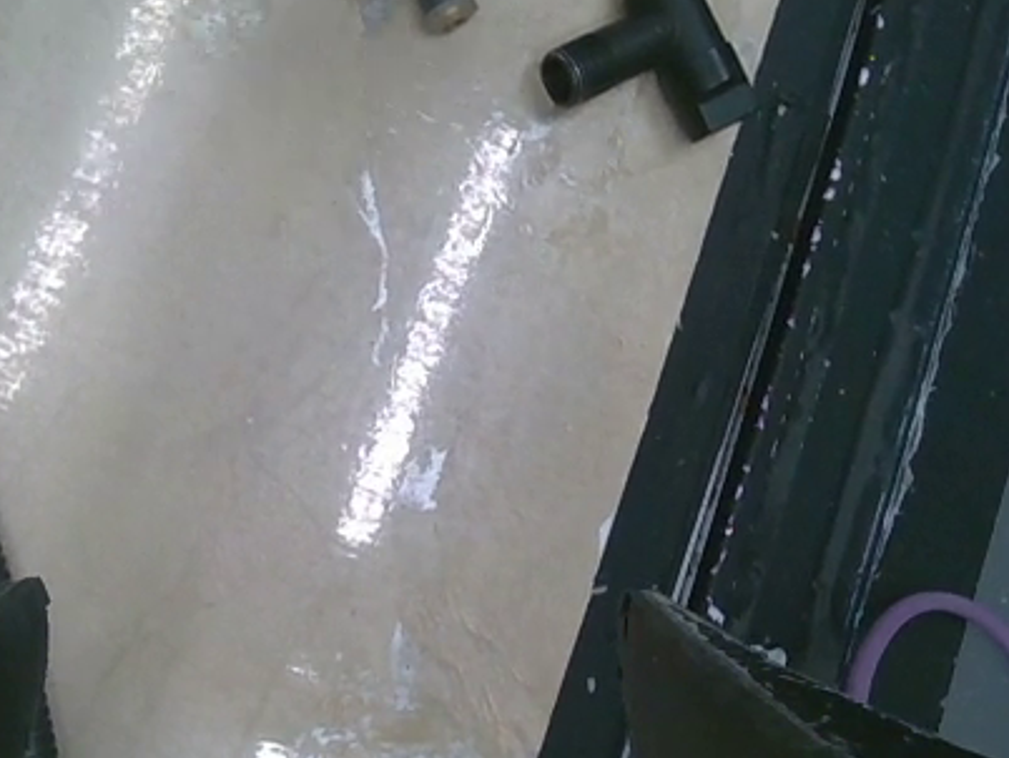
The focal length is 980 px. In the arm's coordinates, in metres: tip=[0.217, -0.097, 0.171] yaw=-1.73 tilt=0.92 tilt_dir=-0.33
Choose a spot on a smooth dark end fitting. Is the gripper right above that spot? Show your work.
Smooth dark end fitting: at (671, 33)
Going straight down, the gripper lands at: (237, 556)
Error right in the image ≈ 0.143 m
Error up in the image ≈ 0.176 m
Image right, in the arm's axes = (cos(yaw), sin(yaw)) = (cos(-1.73), sin(-1.73)) = (-0.159, -0.987)
Image up, in the arm's axes = (-sin(yaw), cos(yaw)) = (0.987, -0.159)
Move = error right × image right + error up × image up = 0.143 × (-0.159, -0.987) + 0.176 × (0.987, -0.159) = (0.151, -0.169) m
Target = tip + move = (0.217, -0.097) + (0.151, -0.169) = (0.368, -0.266) m
Length of the move = √(0.151² + (-0.169)²) = 0.227 m
Lined up (within 0.02 m)? 0.227 ≥ 0.02, so no
